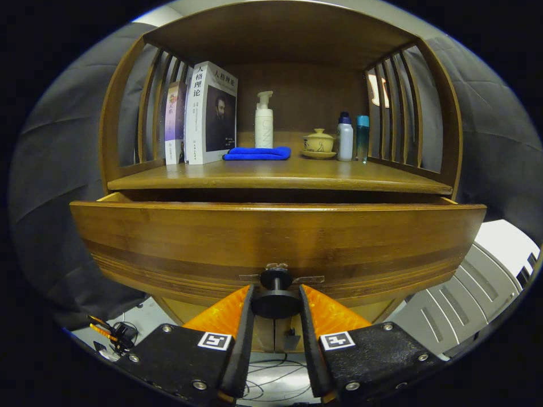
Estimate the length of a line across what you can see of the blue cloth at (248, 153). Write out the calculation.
Physical size ≈ 13.6 cm
Endpoints: (226, 154), (290, 153)
Size in the image = √((290 − 226)² + (154 − 153)²) = 64 px
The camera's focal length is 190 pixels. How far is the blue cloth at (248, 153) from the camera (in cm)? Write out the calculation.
Distance from the camera = focal length × physical size / size in the image = 190 × 13.6 / 64 = 40.4 cm
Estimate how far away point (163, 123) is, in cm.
31.8
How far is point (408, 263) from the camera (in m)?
0.150
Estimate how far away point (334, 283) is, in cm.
15.5
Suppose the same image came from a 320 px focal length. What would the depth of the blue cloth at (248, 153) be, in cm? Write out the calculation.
Distance from the camera = focal length × physical size / size in the image = 320 × 13.6 / 64 = 68.0 cm
